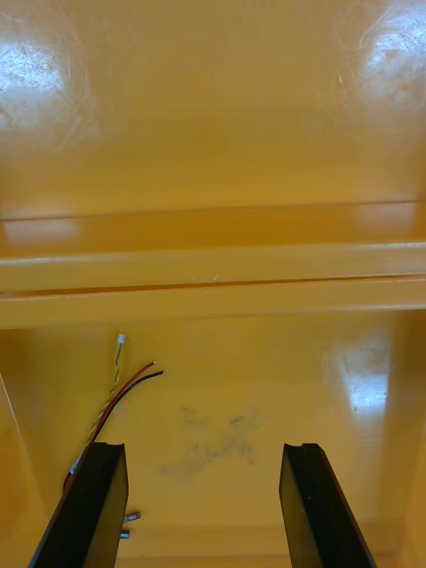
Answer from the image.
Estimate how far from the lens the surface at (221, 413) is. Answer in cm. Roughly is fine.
Maybe 25 cm.
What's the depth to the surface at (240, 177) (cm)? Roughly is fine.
About 19 cm from the camera.
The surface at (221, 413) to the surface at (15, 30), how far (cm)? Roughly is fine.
Roughly 25 cm.
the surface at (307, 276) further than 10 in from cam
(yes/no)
no
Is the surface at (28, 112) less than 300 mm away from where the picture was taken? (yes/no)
yes
